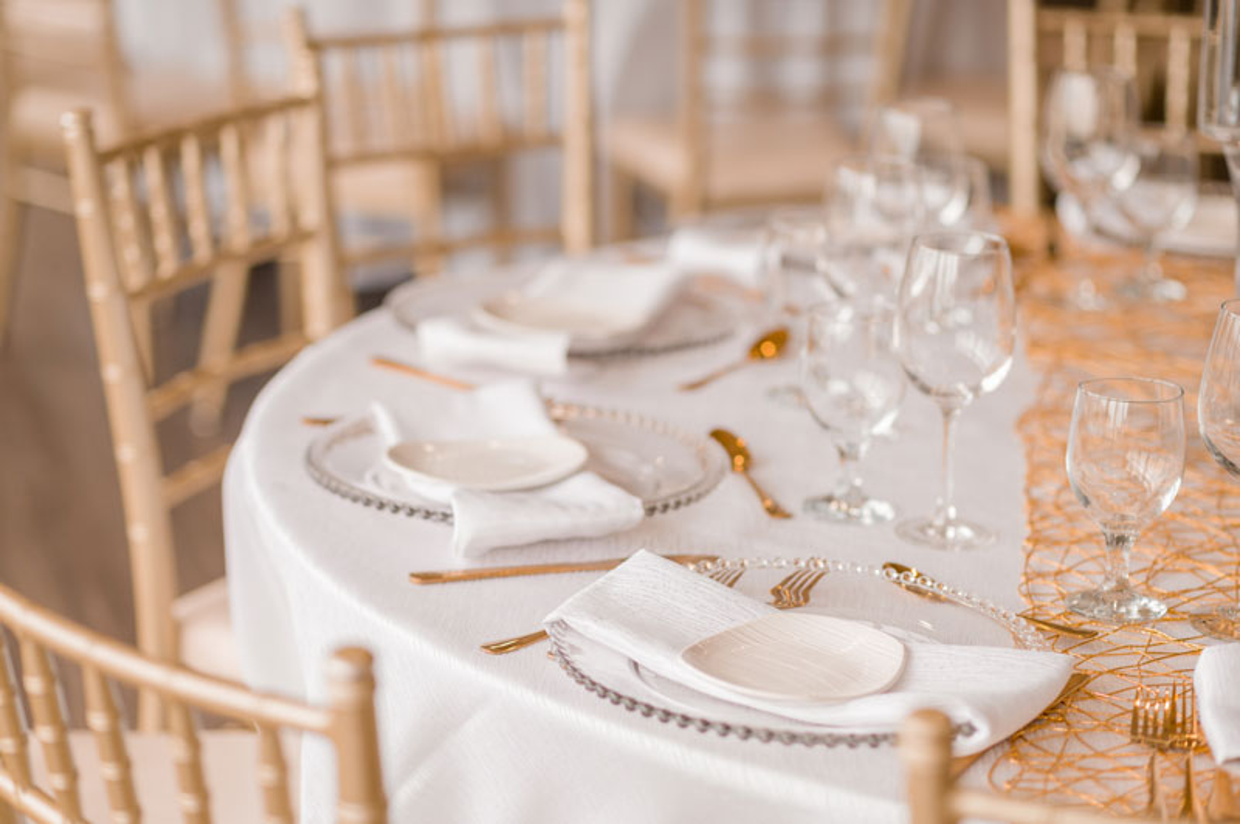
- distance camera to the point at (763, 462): 1.72 m.
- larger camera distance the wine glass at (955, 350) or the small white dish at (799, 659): The wine glass.
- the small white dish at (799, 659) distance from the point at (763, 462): 0.37 m.
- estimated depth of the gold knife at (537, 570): 1.51 m.
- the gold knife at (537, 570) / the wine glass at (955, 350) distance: 0.34 m.
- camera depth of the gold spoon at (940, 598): 1.46 m.
